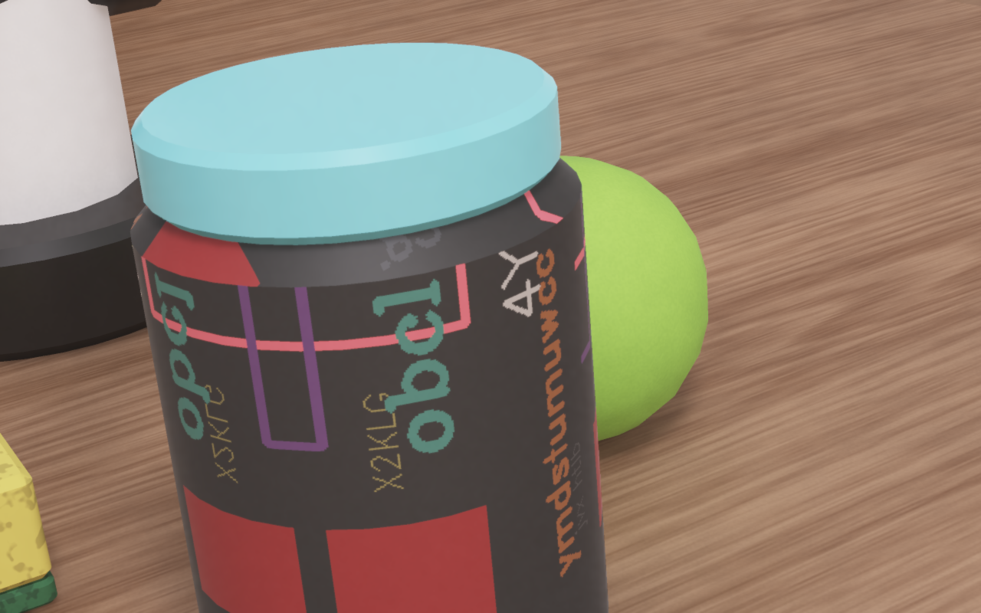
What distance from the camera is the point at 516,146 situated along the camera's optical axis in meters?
0.25

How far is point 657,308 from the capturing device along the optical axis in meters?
0.36

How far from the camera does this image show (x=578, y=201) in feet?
0.89

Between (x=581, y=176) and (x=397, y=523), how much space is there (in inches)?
5.22

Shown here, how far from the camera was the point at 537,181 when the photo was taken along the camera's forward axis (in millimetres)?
261

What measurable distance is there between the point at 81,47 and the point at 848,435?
0.25 m

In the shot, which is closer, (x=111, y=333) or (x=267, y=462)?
(x=267, y=462)

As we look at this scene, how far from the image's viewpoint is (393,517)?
260mm

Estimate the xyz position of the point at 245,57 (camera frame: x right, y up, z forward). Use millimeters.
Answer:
(-125, 127, 807)

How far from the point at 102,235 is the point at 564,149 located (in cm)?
21.3

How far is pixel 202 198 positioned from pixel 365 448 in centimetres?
4.8

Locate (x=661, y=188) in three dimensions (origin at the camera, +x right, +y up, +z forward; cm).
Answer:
(6.1, 4.2, 56.5)

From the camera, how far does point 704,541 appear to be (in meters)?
0.34

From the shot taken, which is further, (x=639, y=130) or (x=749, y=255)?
(x=639, y=130)

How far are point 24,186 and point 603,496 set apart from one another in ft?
0.70

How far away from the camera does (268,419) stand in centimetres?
25.6

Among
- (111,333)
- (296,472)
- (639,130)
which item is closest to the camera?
(296,472)

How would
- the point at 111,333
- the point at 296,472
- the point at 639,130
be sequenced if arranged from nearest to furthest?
the point at 296,472 < the point at 111,333 < the point at 639,130

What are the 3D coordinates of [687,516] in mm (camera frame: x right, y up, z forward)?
(44, -47, 355)

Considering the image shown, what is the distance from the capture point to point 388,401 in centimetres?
25.2

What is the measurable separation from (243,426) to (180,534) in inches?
4.59

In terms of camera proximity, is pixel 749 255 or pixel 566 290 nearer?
pixel 566 290

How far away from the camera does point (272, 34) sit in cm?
85.4
